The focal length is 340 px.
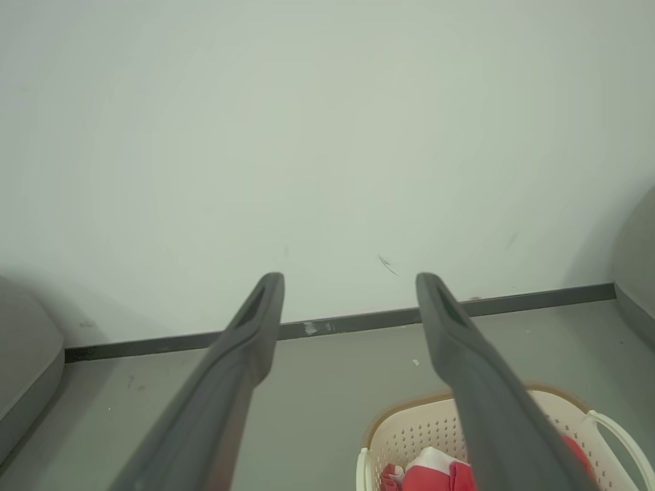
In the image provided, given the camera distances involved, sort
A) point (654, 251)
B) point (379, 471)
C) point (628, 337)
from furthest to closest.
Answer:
point (628, 337) → point (654, 251) → point (379, 471)

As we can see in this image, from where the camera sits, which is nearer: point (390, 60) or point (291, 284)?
point (390, 60)

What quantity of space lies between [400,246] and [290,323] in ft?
1.00

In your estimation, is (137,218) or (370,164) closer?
(370,164)

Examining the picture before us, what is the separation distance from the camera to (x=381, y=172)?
0.58m

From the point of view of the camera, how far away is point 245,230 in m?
0.66

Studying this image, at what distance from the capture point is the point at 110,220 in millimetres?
674

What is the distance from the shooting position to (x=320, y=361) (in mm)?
709

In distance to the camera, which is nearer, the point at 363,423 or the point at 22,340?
the point at 363,423

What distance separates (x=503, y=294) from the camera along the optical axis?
69.5 cm

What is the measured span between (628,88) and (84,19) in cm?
85.1

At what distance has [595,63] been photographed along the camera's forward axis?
0.46 m

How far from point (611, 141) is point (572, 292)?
1.081 feet

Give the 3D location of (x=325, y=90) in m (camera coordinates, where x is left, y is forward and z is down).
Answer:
(0.003, 0.524, -0.246)

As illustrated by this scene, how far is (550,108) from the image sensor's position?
0.50 m

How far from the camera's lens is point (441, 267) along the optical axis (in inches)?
26.44

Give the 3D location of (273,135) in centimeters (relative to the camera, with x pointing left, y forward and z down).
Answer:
(8.9, 56.7, -18.6)

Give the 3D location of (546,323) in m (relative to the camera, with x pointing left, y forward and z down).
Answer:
(-0.458, 0.662, 0.165)

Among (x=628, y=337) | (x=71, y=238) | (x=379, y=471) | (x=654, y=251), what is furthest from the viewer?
(x=71, y=238)

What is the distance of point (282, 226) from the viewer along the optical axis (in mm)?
652

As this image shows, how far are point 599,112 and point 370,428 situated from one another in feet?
1.96

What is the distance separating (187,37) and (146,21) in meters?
0.06

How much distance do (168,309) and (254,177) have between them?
0.38 meters
